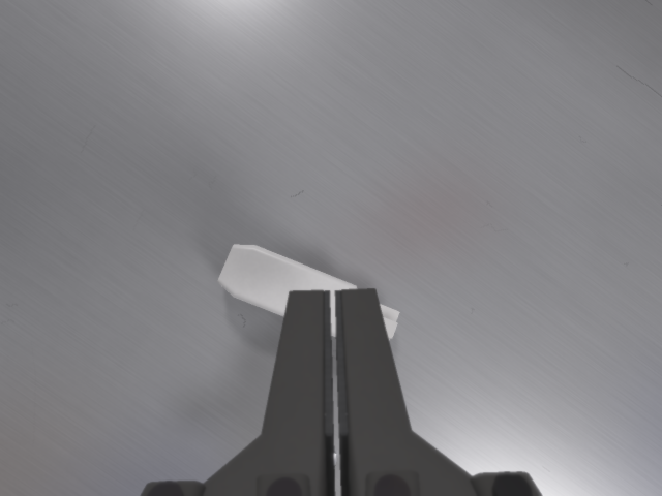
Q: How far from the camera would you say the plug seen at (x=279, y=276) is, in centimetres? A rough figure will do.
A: 12 centimetres.
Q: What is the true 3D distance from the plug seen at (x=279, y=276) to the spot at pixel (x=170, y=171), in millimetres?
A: 50 millimetres.
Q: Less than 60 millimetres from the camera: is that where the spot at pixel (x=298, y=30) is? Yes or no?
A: No.
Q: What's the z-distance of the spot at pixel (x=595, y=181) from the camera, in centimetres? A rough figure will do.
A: 15 centimetres.
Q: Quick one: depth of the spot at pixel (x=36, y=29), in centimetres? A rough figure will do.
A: 13 centimetres.
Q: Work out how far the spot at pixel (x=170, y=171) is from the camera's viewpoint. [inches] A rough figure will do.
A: 5 inches.
